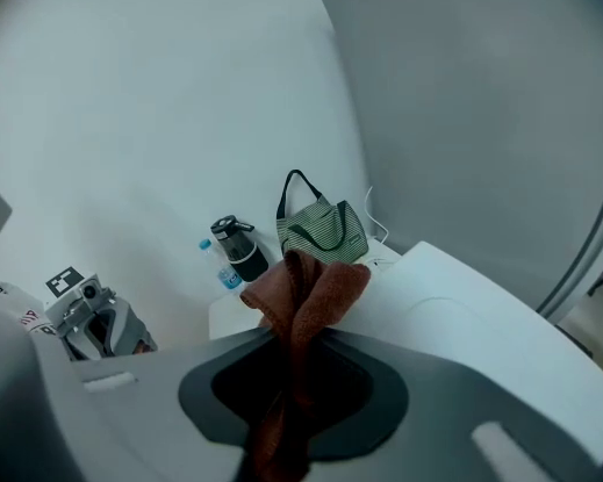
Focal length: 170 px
viewer distance to the cloth seen at (x=307, y=289): 10.6 centimetres
depth at point (x=301, y=173): 48.7 centimetres
depth of point (x=458, y=179): 26.4 centimetres
point (x=301, y=173) → the cloth seen at (x=307, y=289) length: 44.3 centimetres
